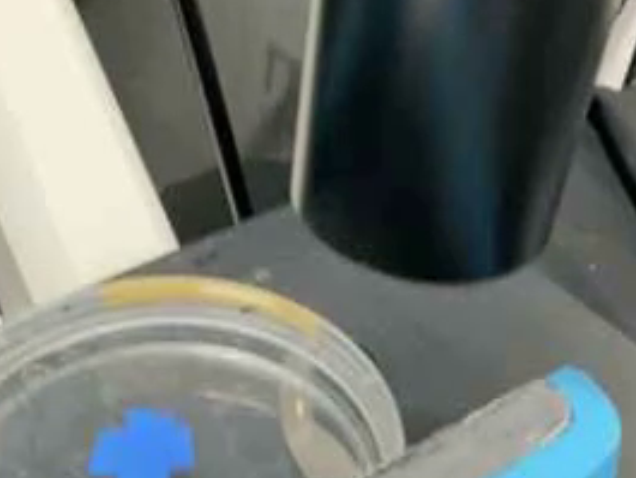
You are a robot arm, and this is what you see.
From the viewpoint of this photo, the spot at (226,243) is 0.297 m away.
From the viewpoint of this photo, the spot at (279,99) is 1.059 m away.
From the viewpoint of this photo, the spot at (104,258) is 0.290 m away.
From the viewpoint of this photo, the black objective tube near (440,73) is 0.146 m away.
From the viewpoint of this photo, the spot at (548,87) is 0.149 m away.
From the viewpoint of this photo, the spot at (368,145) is 0.156 m away.
